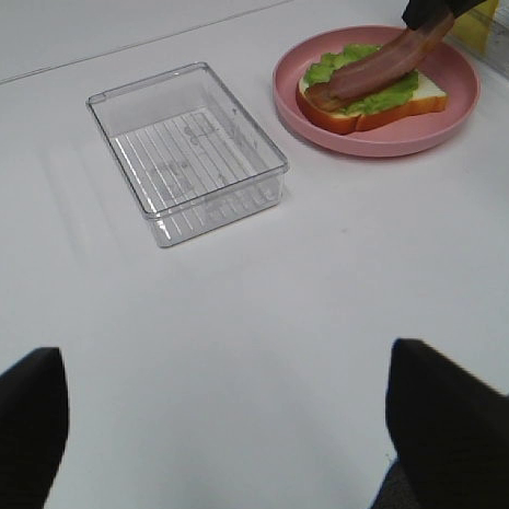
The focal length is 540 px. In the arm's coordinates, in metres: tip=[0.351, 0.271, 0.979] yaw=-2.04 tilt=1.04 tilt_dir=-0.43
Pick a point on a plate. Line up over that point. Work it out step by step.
Plate: pixel (379, 143)
Where the gripper would land: below the picture
Error right in the picture ≈ 0.136 m
Error up in the picture ≈ 0.335 m
Picture right, in the arm's axes = (cos(yaw), sin(yaw)) = (cos(-2.04), sin(-2.04)) = (-0.452, -0.892)
Picture up, in the arm's axes = (-sin(yaw), cos(yaw)) = (0.892, -0.452)
Move = error right × picture right + error up × picture up = 0.136 × (-0.452, -0.892) + 0.335 × (0.892, -0.452) = (0.237, -0.273) m
New position = tip + move = (0.351, 0.271) + (0.237, -0.273) = (0.588, -0.002) m
Distance to move = √(0.237² + (-0.273)²) = 0.362 m
Lined up before the move (within 0.02 m)? 0.362 ≥ 0.02, so no
